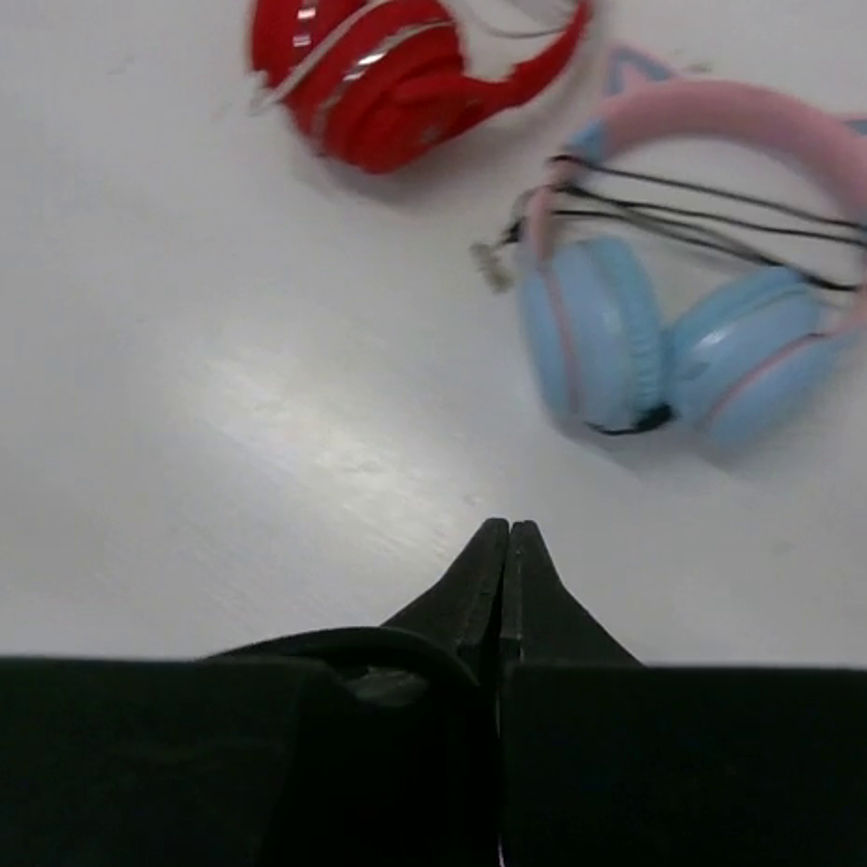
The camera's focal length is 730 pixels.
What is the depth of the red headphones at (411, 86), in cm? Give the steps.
Actual span ≈ 13.5 cm
Endpoints: (269, 86), (545, 86)
Span in the image = 545 − 269 = 276 px
Depth = focal length × actual span / span in the image = 730 × 13.5 / 276 = 35.7 cm
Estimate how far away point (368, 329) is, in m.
0.376
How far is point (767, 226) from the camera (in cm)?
38.0
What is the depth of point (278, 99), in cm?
33.3
